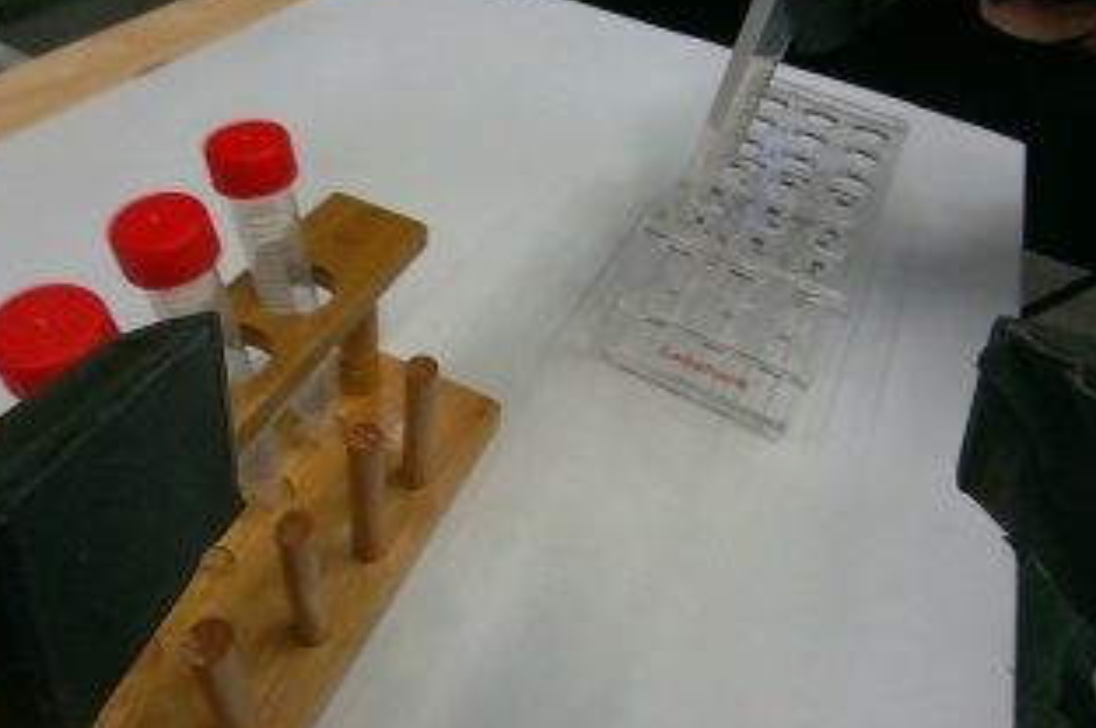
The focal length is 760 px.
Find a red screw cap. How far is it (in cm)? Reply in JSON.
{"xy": [162, 232], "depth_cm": 15.6}
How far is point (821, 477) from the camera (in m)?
0.294
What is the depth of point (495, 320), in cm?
33.7
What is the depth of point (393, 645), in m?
0.231
